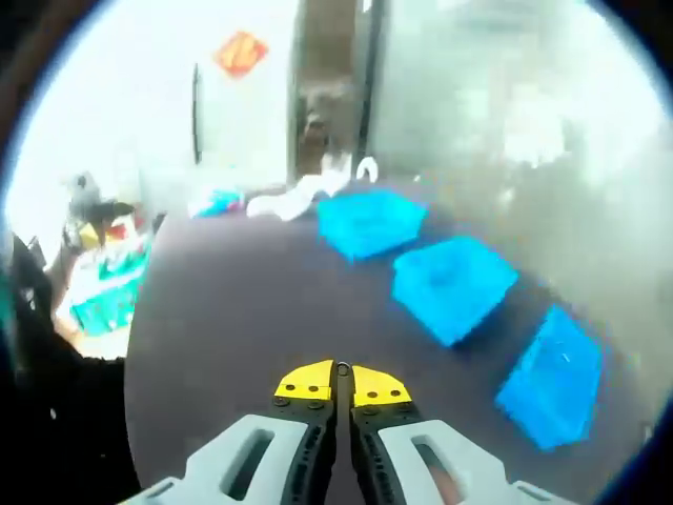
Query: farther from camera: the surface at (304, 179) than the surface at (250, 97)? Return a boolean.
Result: false
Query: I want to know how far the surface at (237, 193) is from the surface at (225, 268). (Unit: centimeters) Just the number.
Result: 21.7
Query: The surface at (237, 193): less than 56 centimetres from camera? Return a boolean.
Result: true
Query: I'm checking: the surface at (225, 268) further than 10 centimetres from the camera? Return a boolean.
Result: true
